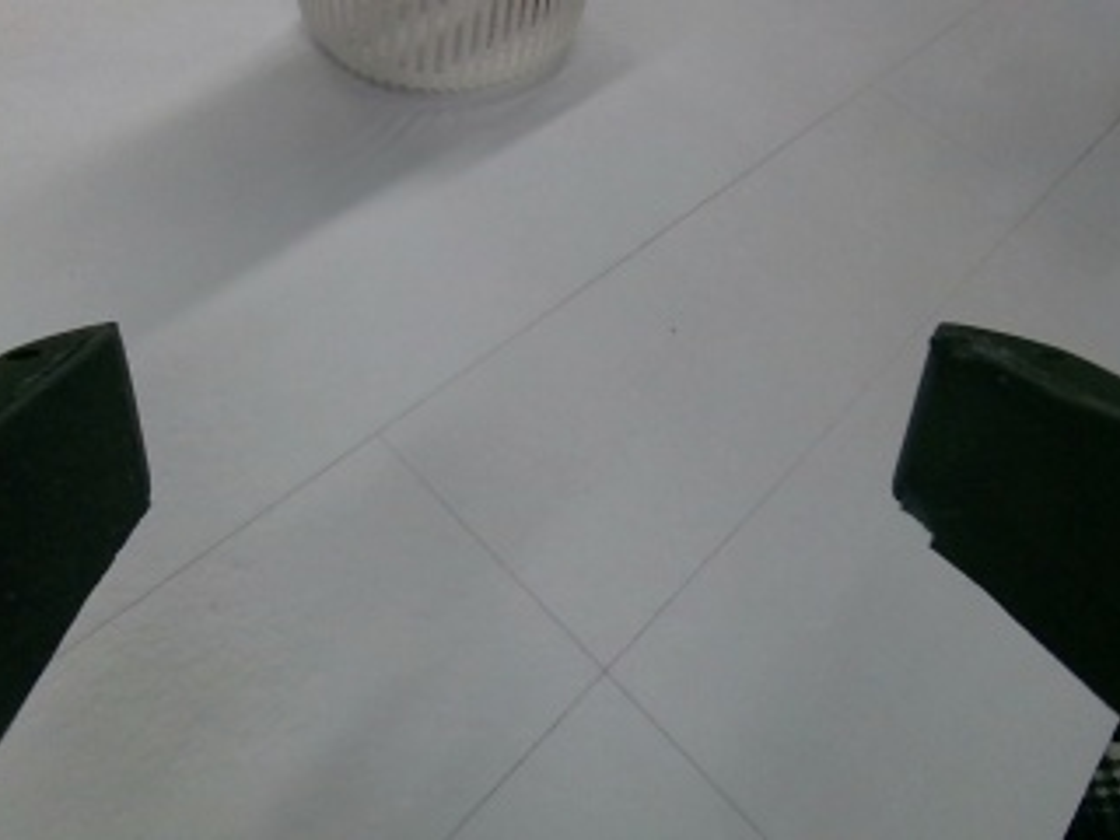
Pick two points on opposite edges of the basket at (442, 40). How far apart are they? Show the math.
Physical size ≈ 10.6 cm
Edges: (320, 47), (572, 47)
Apparent size = 572 - 320 = 252 px
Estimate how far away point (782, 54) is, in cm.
36.5
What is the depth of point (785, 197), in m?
0.310
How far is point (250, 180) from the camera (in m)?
0.274
